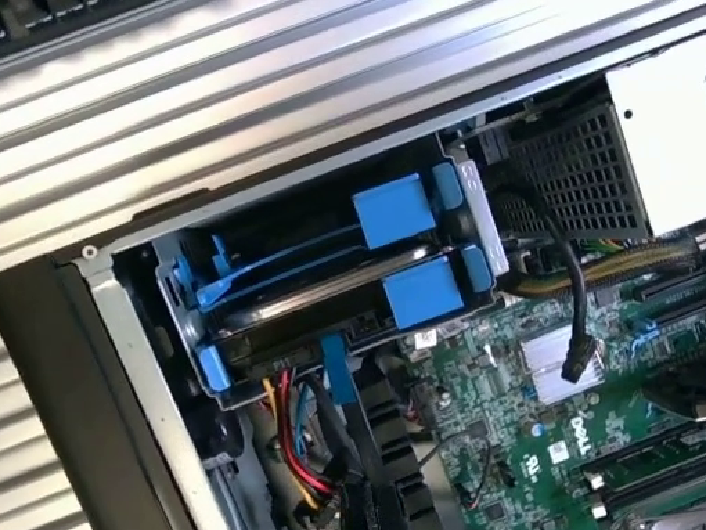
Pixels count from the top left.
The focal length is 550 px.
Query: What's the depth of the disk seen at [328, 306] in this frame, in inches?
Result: The camera sees the disk seen at [328, 306] at a depth of 8.3 inches.
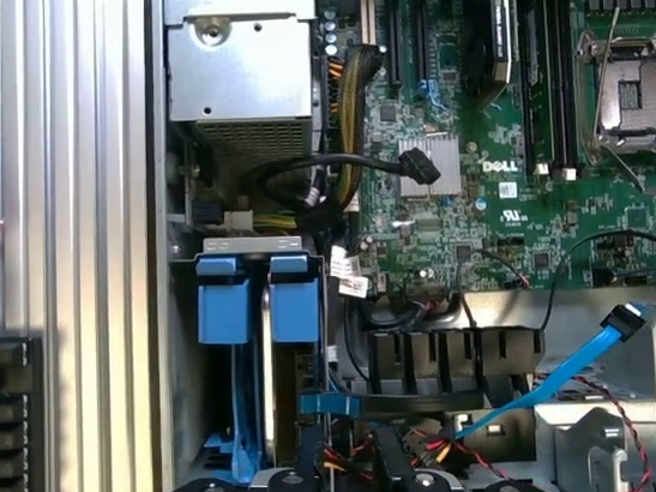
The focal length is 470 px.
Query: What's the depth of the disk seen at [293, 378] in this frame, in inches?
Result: The camera sees the disk seen at [293, 378] at a depth of 8.5 inches.
